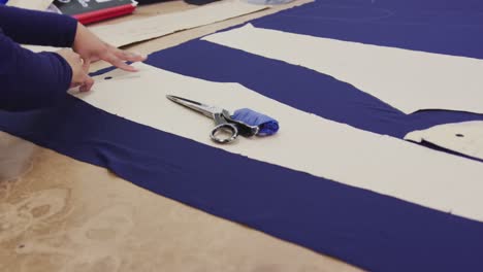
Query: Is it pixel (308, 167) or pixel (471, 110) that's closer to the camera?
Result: pixel (308, 167)
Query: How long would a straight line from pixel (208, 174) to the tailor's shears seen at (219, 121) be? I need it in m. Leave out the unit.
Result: 0.2
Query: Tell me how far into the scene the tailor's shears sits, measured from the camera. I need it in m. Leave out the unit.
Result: 1.5
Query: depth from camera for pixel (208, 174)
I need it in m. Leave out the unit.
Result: 1.4
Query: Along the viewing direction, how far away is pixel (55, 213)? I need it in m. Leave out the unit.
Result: 1.3
